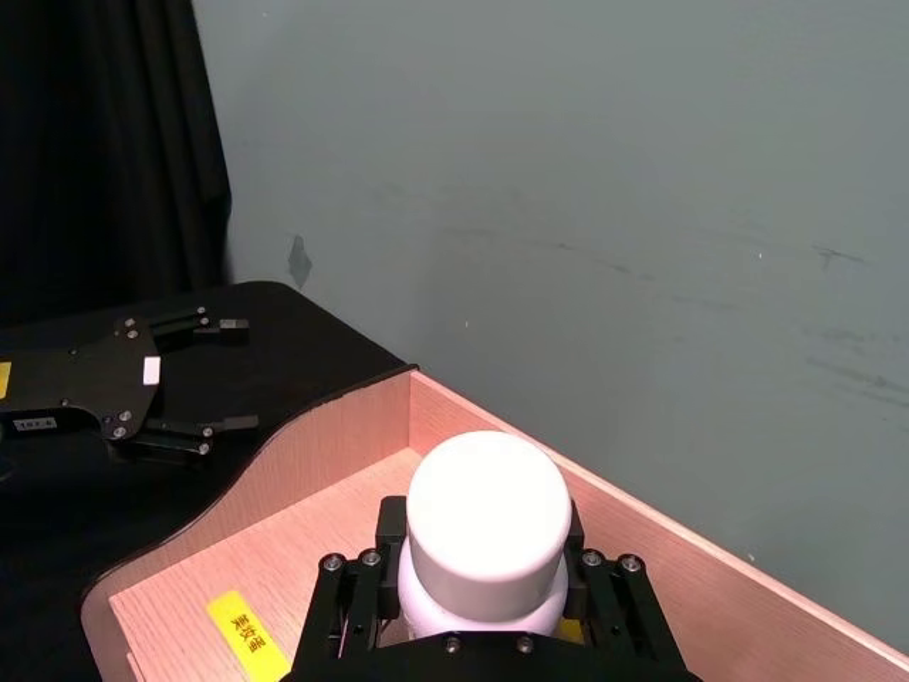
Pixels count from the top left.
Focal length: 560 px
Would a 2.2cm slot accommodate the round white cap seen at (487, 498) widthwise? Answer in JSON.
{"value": false}
